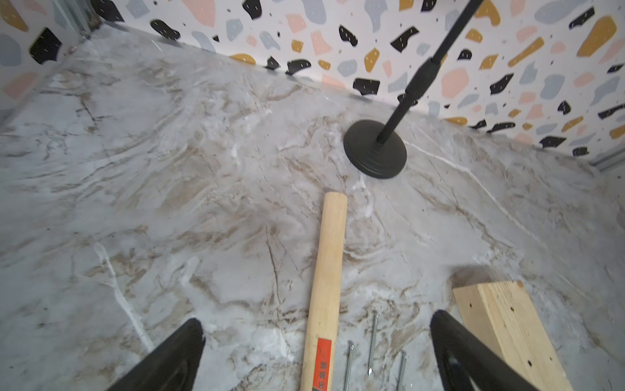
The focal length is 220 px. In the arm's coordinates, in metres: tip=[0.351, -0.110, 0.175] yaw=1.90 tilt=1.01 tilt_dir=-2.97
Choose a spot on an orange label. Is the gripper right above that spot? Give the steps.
Orange label: pixel (324, 344)
Spot straight below the gripper: (271, 334)
Gap right in the image ≈ 0.051 m
Gap up in the image ≈ -0.008 m
Image right, in the arm's axes = (cos(yaw), sin(yaw)) = (cos(1.90), sin(1.90)) = (-0.323, 0.946)
Image up, in the arm's axes = (-sin(yaw), cos(yaw)) = (-0.946, -0.323)
Move = gap right * image right + gap up * image up = 0.051 * (-0.323, 0.946) + (-0.008) * (-0.946, -0.323) = (-0.009, 0.051) m
Target = tip + move = (0.351, -0.110) + (-0.009, 0.051) = (0.342, -0.059) m
Length of the move = sqrt((-0.009)^2 + 0.051^2) = 0.052 m
Lined up (within 0.02 m)? 0.052 >= 0.02, so no
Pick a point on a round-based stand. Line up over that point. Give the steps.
Round-based stand: pixel (378, 159)
Spot straight below the gripper: (271, 334)
Gap right in the image ≈ 0.150 m
Gap up in the image ≈ 0.228 m
Image right, in the arm's axes = (cos(yaw), sin(yaw)) = (cos(1.90), sin(1.90)) = (-0.323, 0.946)
Image up, in the arm's axes = (-sin(yaw), cos(yaw)) = (-0.946, -0.323)
Move = gap right * image right + gap up * image up = 0.150 * (-0.323, 0.946) + 0.228 * (-0.946, -0.323) = (-0.264, 0.068) m
Target = tip + move = (0.351, -0.110) + (-0.264, 0.068) = (0.087, -0.042) m
Length of the move = sqrt((-0.264)^2 + 0.068^2) = 0.273 m
Lined up to begin with (within 0.02 m)? 0.273 >= 0.02, so no
